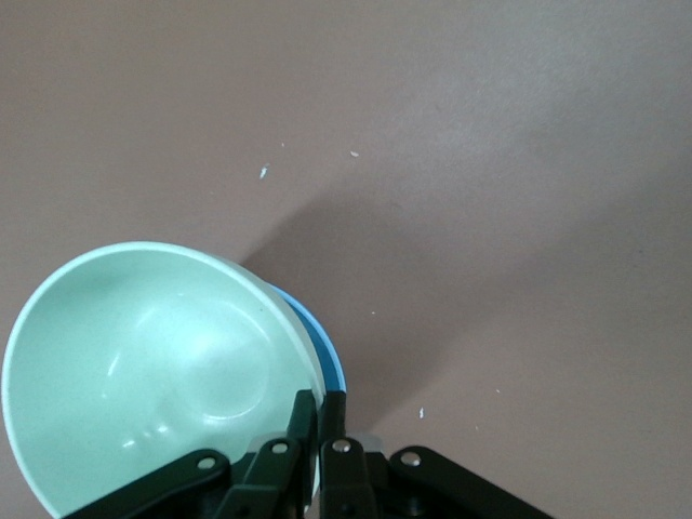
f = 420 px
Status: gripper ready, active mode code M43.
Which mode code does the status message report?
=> M43
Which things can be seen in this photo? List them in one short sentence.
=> There is a pale green bowl, a blue rounded item behind it, a black gripper and a few tiny specks on a plain surface.
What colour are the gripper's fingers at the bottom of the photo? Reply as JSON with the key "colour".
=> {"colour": "black"}
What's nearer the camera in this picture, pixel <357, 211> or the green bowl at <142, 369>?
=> the green bowl at <142, 369>
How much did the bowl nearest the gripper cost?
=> Can't tell from the photo.
